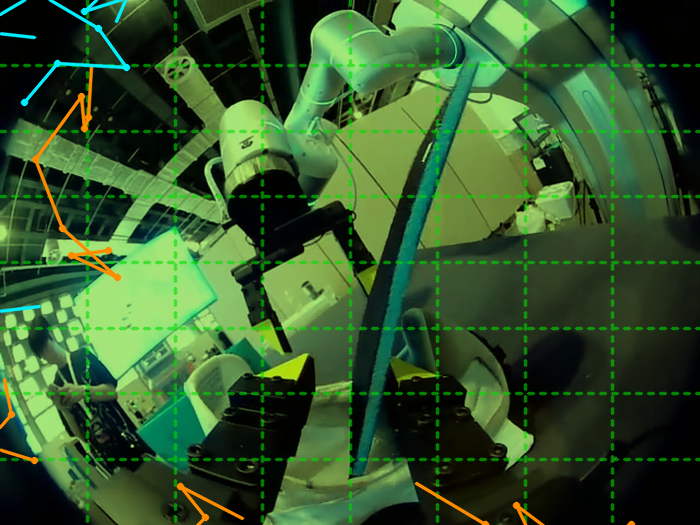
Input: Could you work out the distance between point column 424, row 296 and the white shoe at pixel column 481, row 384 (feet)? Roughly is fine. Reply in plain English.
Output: 1ft or so.
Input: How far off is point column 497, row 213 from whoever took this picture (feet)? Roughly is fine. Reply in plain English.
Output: Depth: 7ft.
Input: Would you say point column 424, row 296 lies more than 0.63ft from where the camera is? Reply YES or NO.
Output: YES.
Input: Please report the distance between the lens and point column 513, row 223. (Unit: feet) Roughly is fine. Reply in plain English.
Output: Roughly 7ft.
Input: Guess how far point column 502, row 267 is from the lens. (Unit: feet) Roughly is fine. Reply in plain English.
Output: I'd say 1ft.
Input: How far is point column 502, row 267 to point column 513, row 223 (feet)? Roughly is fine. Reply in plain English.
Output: 8ft
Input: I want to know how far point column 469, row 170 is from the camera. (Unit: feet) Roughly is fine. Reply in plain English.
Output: That's 7ft.
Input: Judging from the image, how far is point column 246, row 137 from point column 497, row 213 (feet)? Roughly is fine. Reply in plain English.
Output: Estimated: 9ft.
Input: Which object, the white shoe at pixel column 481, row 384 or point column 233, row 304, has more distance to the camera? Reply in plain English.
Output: Point column 233, row 304 is more distant.
